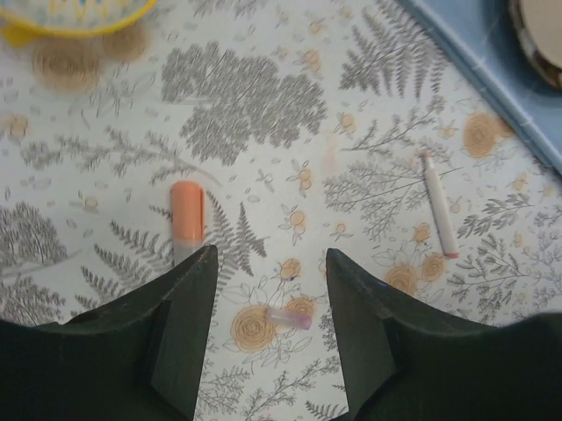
In a list sorted by decreasing x-coordinate, would an object exactly at the image centre come after or before the blue napkin @ (472, 31)?
After

If the white pen @ (435, 190) and the orange cap @ (188, 208) were both pushed rightward across the camera's view, which of the orange cap @ (188, 208) or the white pen @ (435, 190) would be in the lead?
The white pen

If a scanner bar swept this photo starting at its right side, which would it pass over sooner, the white pen @ (435, 190) or the orange cap @ (188, 208)?
The white pen

